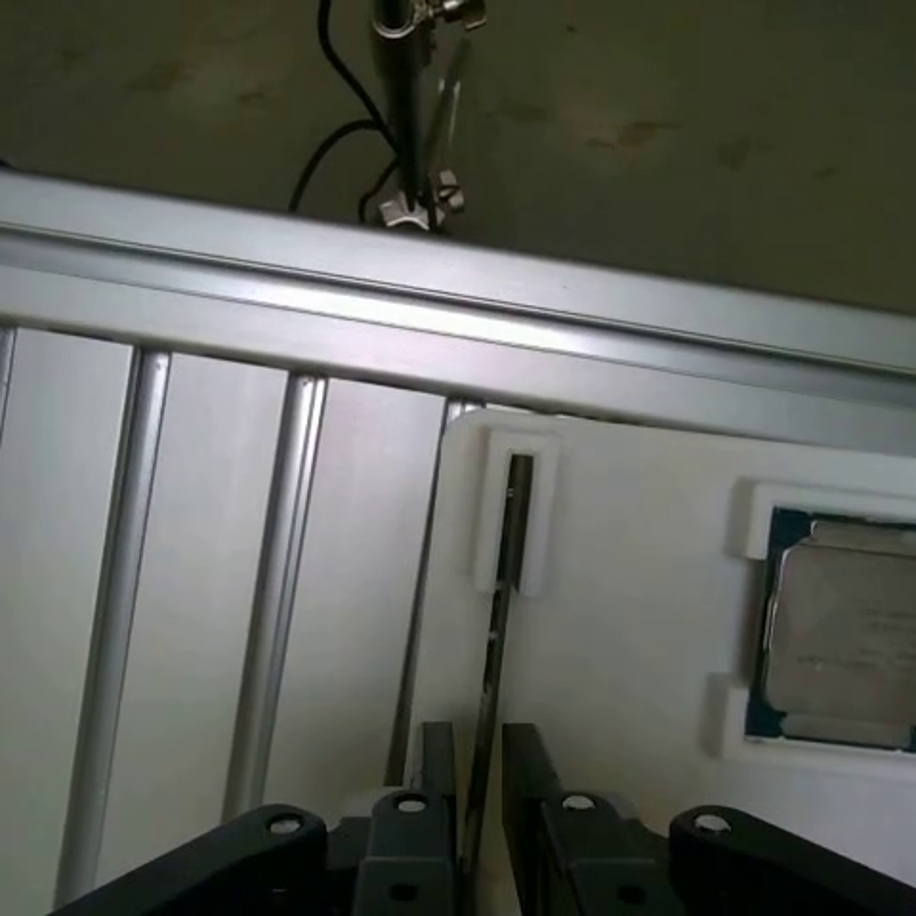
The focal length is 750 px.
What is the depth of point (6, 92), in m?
1.033
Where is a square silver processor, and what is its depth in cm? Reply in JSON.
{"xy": [865, 630], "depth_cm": 16.7}
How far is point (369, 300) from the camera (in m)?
0.189
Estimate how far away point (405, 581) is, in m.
0.188
